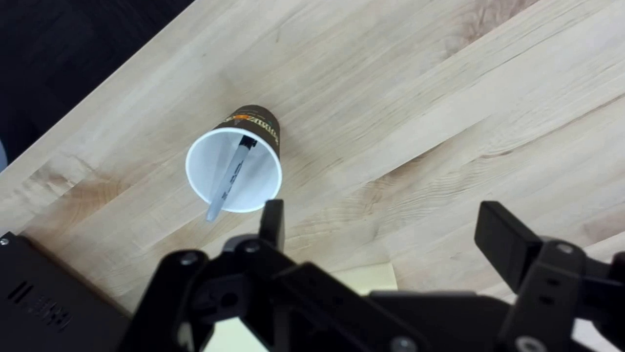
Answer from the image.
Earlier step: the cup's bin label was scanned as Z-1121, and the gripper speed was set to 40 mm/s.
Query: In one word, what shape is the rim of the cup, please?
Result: Round
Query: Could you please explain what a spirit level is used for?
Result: A spirit level is used to check whether a surface is perfectly horizontal or vertical.
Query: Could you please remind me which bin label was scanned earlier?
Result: Bin label Z-1121
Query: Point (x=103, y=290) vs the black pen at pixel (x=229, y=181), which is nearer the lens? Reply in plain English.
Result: The black pen at pixel (x=229, y=181) is nearer the lens.
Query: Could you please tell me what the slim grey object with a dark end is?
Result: It is a marker pen.
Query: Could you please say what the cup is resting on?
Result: The cup is resting on a wooden surface.
